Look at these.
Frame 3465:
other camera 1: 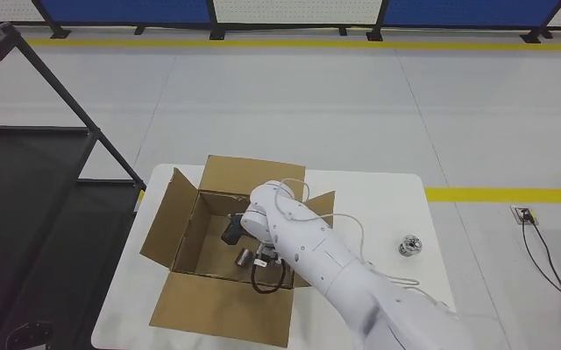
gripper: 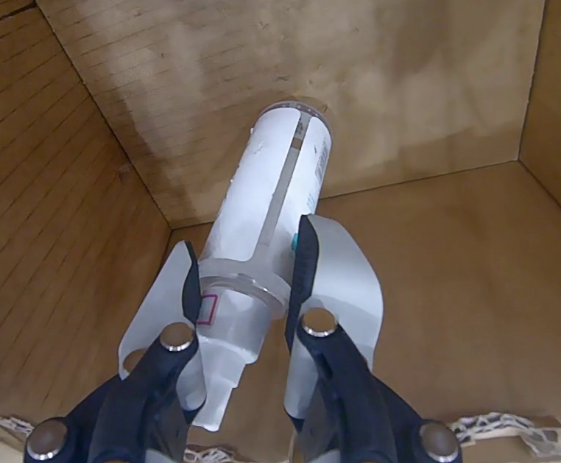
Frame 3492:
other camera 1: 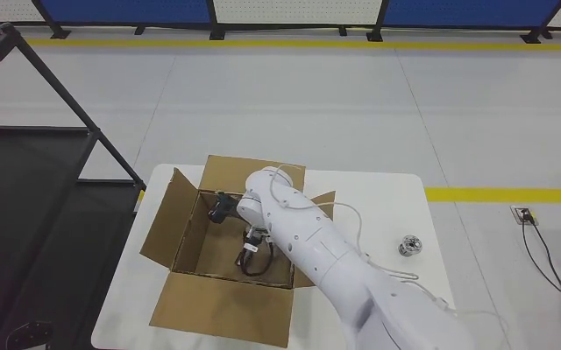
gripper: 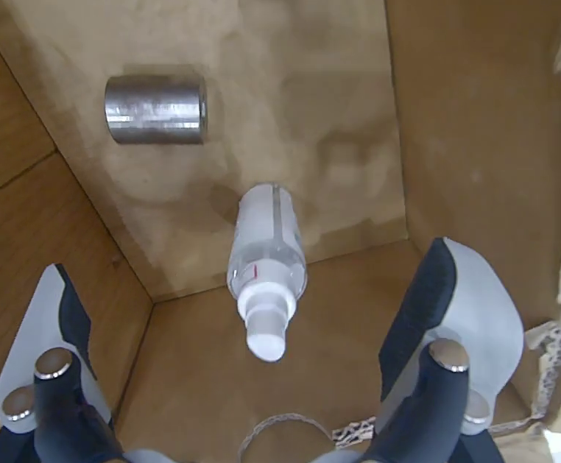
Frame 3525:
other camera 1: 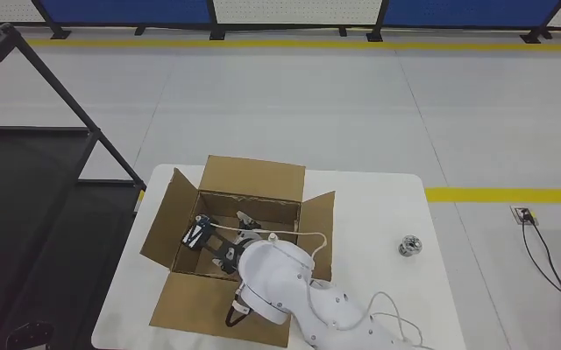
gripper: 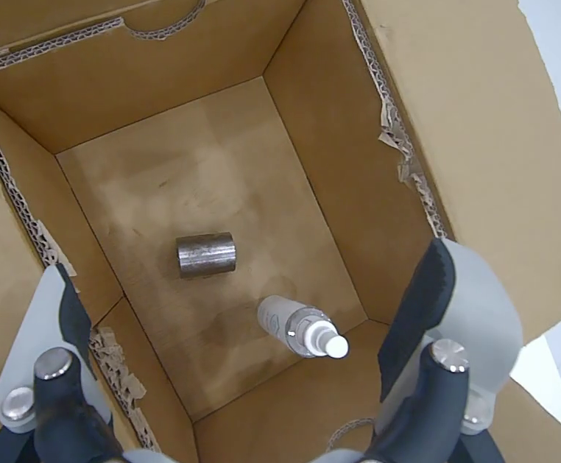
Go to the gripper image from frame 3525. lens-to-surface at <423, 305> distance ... 88 mm
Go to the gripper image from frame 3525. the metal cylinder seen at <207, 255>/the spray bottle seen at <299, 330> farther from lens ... The metal cylinder
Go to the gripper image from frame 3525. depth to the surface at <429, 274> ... 94 mm
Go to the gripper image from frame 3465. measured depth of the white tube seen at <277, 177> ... 135 mm
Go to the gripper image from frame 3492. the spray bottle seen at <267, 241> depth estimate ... 180 mm
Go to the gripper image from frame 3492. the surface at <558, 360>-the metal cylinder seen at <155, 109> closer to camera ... The surface at <558, 360>
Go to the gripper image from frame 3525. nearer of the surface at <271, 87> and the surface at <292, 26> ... The surface at <292, 26>
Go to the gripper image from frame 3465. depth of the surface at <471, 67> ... 172 mm
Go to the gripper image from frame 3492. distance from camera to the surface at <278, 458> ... 170 mm
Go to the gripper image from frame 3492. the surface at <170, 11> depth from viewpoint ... 191 mm
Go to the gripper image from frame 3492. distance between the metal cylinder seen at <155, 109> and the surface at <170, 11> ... 58 mm
